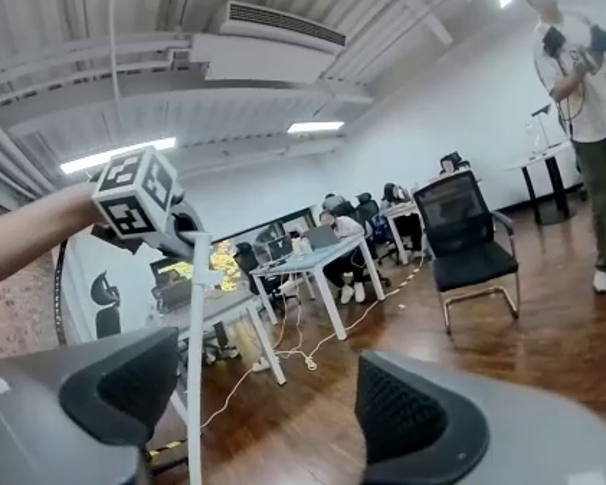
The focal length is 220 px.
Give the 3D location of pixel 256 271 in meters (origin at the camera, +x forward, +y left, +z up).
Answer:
(2.508, 0.535, -0.344)

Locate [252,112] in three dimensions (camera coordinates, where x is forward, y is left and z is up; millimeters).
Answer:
(2913, 716, 1977)

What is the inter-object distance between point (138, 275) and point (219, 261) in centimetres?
134.5

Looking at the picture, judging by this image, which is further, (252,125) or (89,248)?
(252,125)

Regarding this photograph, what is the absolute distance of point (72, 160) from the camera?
3.881 ft

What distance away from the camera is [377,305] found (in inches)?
85.69

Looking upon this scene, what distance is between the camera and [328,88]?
2.759m

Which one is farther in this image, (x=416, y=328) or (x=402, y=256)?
(x=402, y=256)

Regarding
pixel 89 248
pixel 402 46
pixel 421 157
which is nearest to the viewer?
pixel 89 248

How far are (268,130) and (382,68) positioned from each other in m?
2.286

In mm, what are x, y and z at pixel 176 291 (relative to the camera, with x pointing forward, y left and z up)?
(1757, 1141, -469)

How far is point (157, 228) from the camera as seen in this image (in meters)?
0.197

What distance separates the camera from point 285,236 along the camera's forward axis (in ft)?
8.686

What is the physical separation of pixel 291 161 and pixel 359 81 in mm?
2149

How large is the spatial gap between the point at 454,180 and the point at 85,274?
13.363ft

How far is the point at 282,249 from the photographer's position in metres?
2.597

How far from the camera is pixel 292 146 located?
3762 mm

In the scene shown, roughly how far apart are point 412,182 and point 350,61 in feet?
7.410

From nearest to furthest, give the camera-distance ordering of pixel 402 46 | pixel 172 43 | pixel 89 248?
pixel 172 43, pixel 89 248, pixel 402 46

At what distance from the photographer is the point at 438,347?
1272 millimetres

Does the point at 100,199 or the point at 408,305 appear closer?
the point at 100,199

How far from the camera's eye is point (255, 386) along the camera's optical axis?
1531 millimetres

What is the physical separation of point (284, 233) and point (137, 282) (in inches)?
112.76
